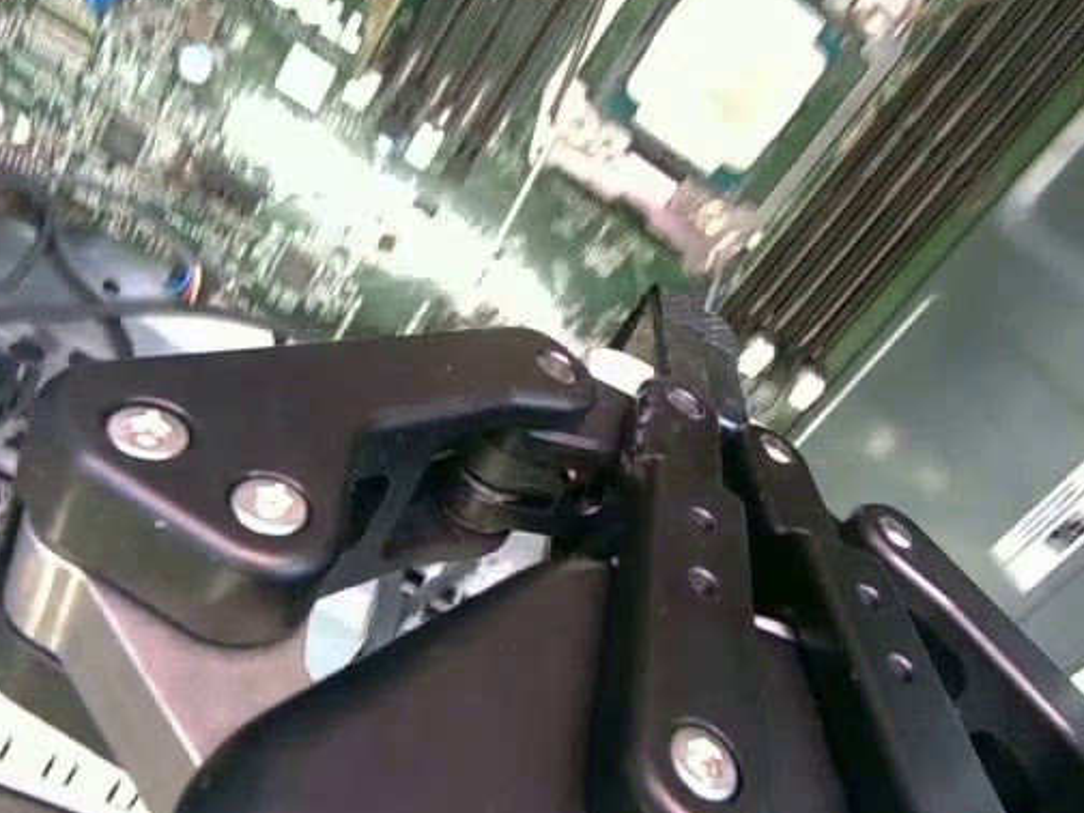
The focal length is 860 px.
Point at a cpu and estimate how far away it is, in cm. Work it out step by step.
Pixel: (725, 63)
Edge pixels: (667, 20), (795, 111)
Size in pixels = sqrt((795 - 667)^2 + (111 - 20)^2) = 157 px
Actual size ≈ 4.4 cm
Depth = focal length * actual size / size in pixels = 860 * 4.4 / 157 = 24.1 cm
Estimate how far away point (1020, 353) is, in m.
0.219
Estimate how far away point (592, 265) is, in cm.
26.7
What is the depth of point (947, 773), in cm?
7.4
